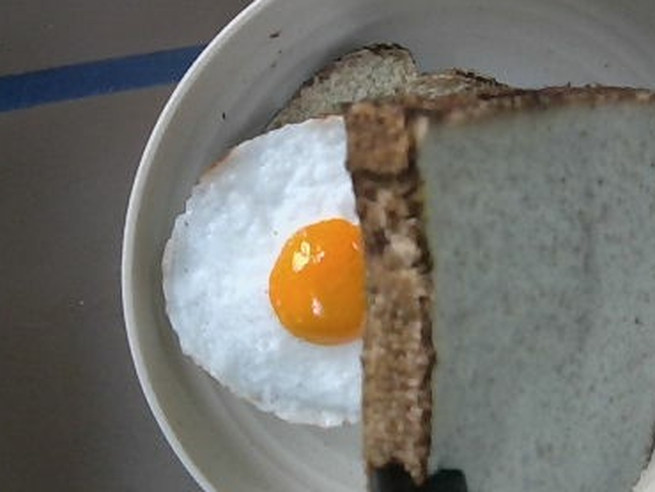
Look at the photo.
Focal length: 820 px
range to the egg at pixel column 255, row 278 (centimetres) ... 23.1
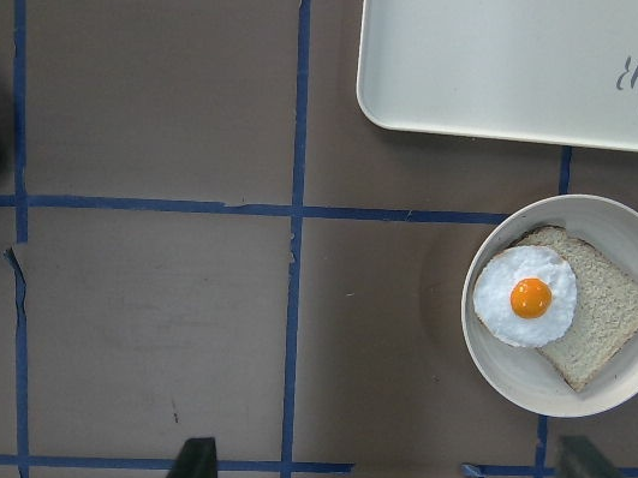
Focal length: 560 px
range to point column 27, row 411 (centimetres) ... 51.5
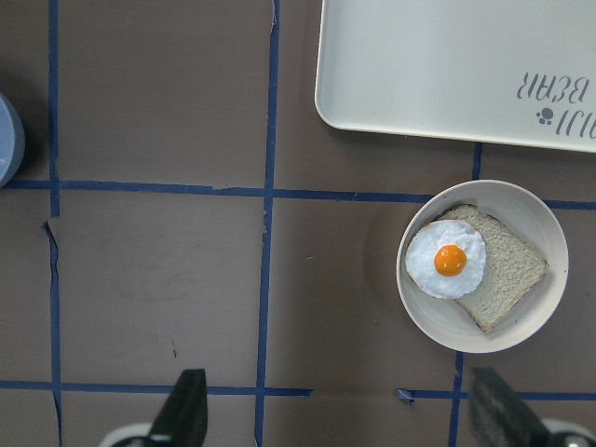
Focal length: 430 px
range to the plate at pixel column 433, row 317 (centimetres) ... 50.8
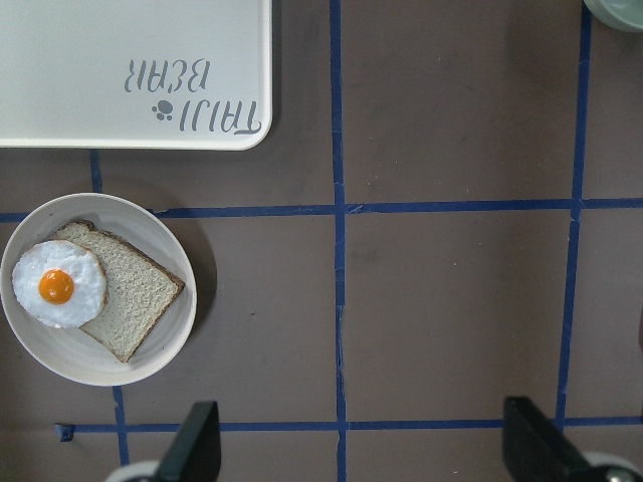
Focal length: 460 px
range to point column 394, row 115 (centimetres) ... 45.5
